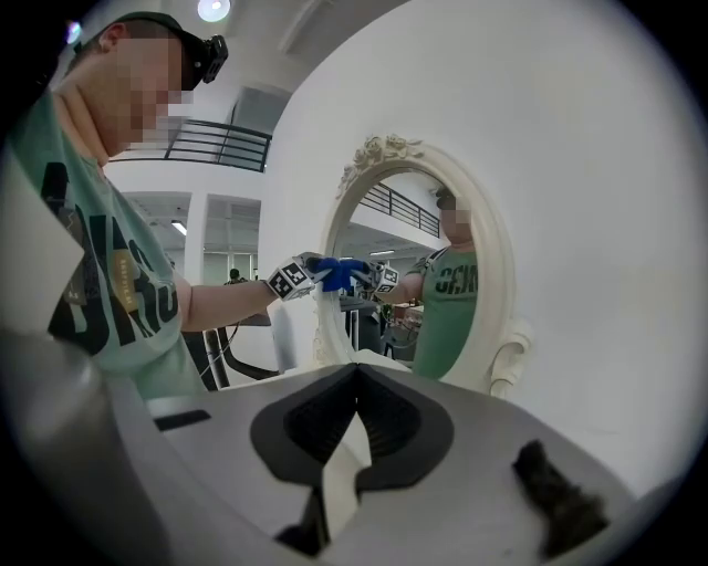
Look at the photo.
Q: From where the camera sits, does pixel (346, 200) lie nearer than pixel (342, 320)?
A: yes
Q: What's the front-to-back distance from pixel (419, 137) to pixel (220, 156), relative to the camera? Use a full sentence.
A: Behind pixel (419, 137), at a greater camera distance, sits pixel (220, 156), by 57.6 inches.
Q: Along the viewing direction, how far away is pixel (239, 200)? Use a full sentence.
A: The z-distance from the camera to pixel (239, 200) is 78.3 inches.
Q: Of pixel (222, 211) and pixel (209, 317), which sits deeper in the scene? Use a full sentence.
A: Depth comparison of pixel (222, 211) and pixel (209, 317): the farther is pixel (222, 211).
